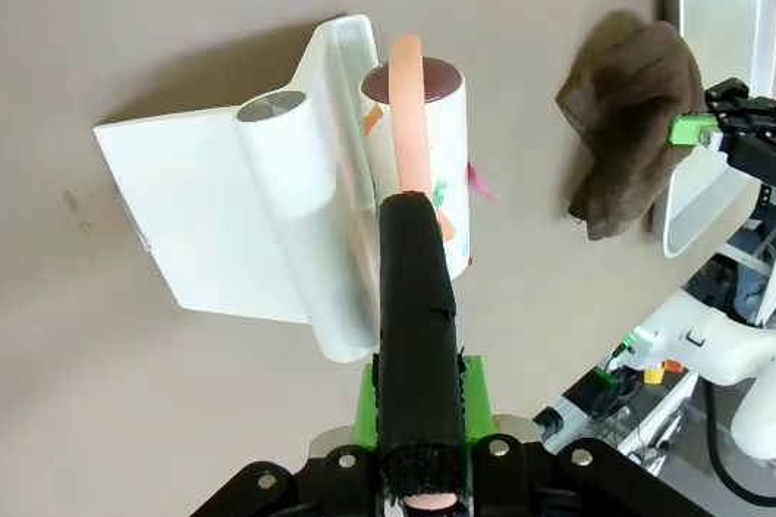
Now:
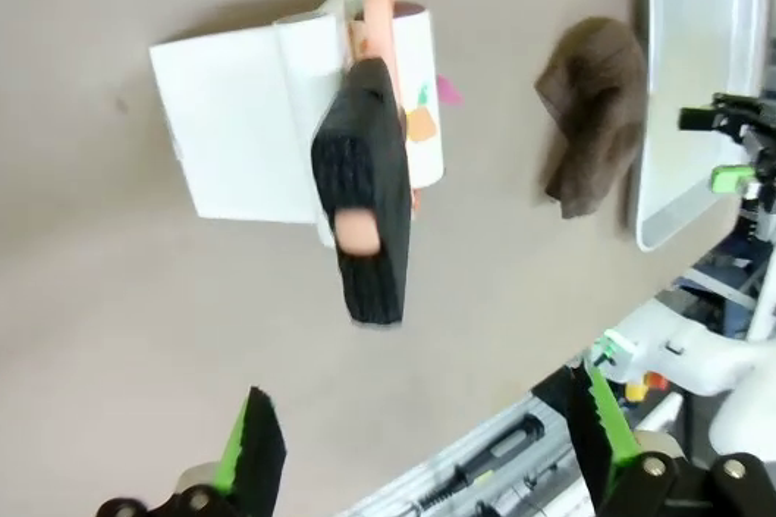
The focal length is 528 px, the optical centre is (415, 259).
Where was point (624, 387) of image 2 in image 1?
[642, 372]
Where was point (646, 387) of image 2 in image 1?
[663, 370]
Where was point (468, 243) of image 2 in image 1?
[486, 280]
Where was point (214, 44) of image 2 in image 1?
[168, 129]
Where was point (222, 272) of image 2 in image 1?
[216, 356]
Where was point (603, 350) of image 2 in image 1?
[623, 341]
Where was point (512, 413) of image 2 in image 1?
[531, 409]
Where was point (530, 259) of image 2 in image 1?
[551, 283]
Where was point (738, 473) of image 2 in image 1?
on the gripper
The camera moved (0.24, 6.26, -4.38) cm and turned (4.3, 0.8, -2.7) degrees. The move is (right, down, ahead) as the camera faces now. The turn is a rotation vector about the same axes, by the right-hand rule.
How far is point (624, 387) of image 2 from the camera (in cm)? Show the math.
Match in image 1: (642, 372)
Lens distortion: too large to triangulate
Depth by eye ≈ 107.2 cm
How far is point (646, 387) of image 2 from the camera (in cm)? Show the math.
Match in image 1: (663, 370)
Lens distortion: too large to triangulate
Depth by eye ≈ 108.8 cm
